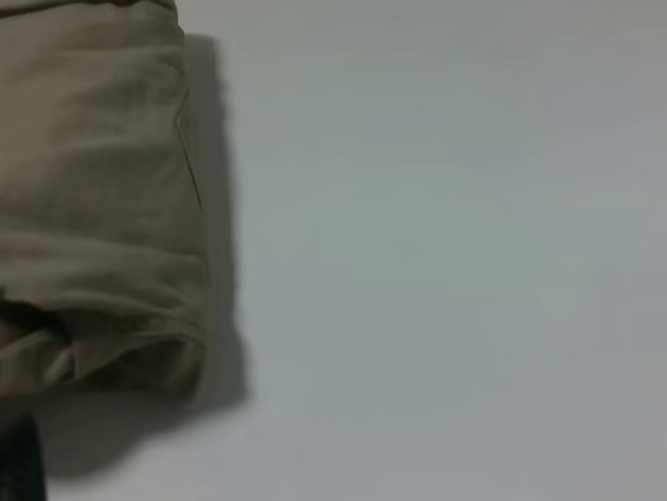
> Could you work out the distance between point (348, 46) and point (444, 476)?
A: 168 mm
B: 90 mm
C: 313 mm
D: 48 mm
C
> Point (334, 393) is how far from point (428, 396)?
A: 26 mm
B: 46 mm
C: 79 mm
B
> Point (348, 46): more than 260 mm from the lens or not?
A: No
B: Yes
B
